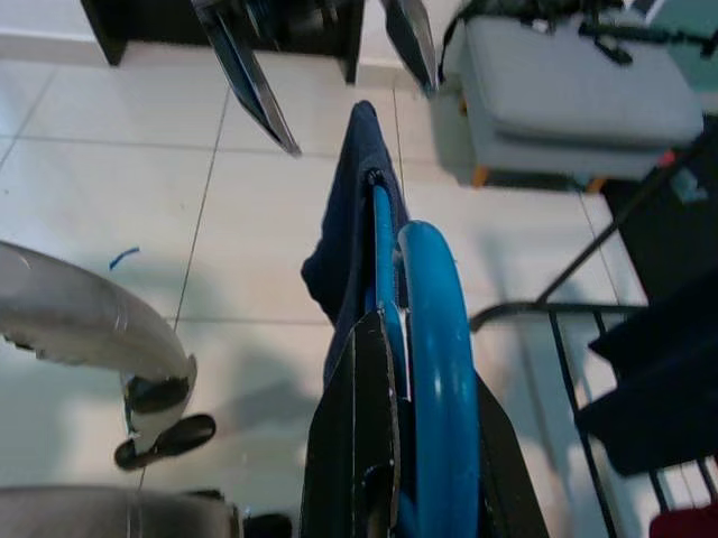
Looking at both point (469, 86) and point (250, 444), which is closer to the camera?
point (250, 444)

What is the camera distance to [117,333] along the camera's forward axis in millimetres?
504

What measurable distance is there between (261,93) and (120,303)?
0.415 m

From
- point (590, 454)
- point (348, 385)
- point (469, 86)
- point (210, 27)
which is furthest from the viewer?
point (469, 86)

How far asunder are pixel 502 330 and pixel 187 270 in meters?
0.731

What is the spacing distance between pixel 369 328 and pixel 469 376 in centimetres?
2.6

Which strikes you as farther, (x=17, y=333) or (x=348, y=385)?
(x=17, y=333)

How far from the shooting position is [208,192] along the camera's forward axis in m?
1.165

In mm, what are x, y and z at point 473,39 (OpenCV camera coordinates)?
(278, -548, 1105)

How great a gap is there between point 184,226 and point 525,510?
1137mm

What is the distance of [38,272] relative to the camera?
43.2 cm

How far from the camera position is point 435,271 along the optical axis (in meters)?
0.074

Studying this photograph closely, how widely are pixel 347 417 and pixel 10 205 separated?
132.1 centimetres

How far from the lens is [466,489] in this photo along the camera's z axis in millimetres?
61

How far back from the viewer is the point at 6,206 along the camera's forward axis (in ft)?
3.531

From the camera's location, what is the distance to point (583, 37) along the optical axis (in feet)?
3.618

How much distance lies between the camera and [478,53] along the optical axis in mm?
1068

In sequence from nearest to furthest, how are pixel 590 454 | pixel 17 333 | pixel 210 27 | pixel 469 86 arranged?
pixel 210 27 < pixel 17 333 < pixel 590 454 < pixel 469 86

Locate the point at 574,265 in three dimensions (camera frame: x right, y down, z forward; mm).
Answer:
(379, 4, 797)

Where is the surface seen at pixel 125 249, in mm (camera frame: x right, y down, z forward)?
(-550, -32, 1050)

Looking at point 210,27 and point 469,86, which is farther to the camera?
point 469,86

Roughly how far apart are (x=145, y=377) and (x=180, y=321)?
0.394 metres

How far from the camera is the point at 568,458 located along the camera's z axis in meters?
0.895
